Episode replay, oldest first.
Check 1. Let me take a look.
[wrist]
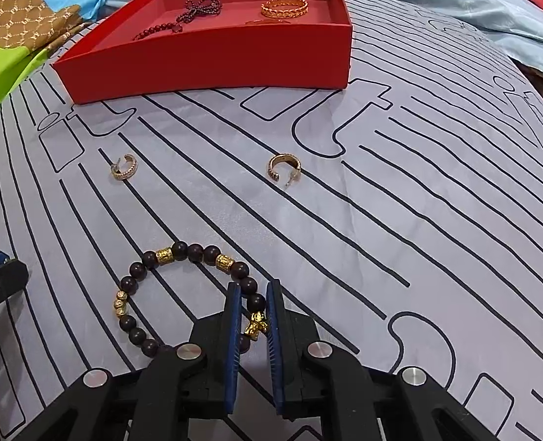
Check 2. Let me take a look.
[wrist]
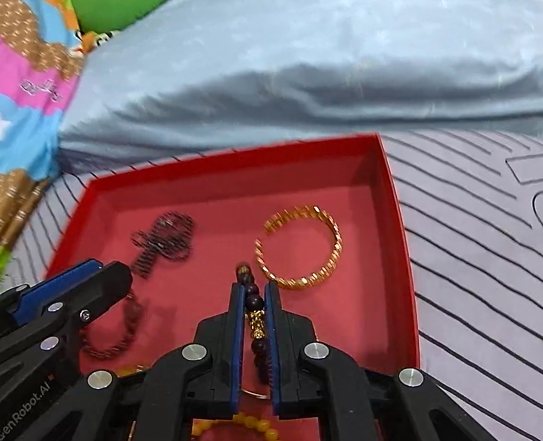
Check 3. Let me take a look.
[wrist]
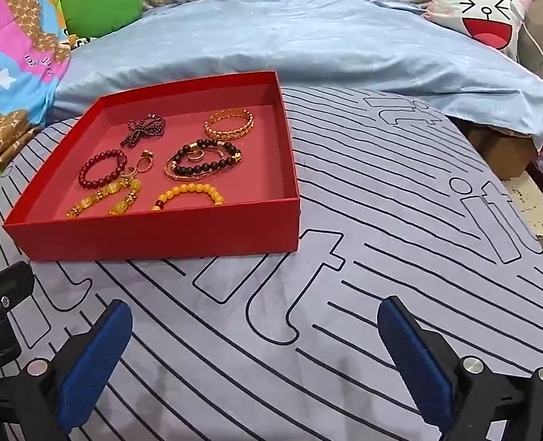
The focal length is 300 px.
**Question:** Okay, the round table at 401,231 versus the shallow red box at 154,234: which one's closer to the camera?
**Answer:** the shallow red box

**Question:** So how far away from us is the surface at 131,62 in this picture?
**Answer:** about 48.0 centimetres

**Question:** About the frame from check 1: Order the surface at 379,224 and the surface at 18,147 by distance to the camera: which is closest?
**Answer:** the surface at 379,224

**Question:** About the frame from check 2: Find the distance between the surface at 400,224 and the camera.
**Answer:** about 13.9 centimetres

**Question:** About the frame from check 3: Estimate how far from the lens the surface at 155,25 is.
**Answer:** about 77.1 centimetres

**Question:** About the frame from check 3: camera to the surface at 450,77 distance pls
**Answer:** about 45.5 centimetres

